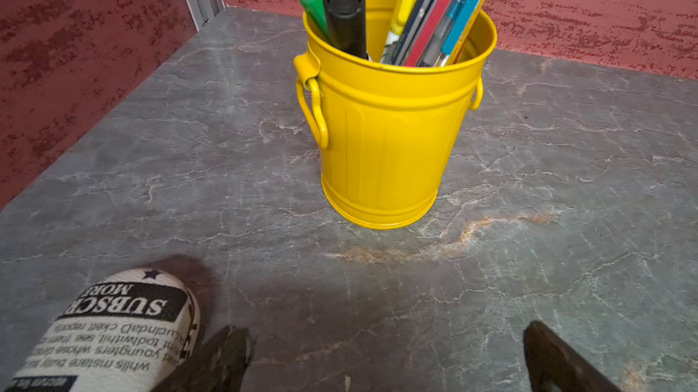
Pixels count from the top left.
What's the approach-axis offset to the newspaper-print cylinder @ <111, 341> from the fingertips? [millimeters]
13 mm
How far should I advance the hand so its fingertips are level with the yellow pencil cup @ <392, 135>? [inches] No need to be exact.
3 in
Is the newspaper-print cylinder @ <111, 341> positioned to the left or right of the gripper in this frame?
Left
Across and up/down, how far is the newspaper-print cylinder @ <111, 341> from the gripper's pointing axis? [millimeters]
Left by 111 mm / down by 21 mm
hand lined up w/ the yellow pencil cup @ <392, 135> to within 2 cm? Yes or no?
No
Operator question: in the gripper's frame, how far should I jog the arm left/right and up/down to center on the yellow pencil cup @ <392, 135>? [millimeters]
Right by 5 mm / up by 42 mm
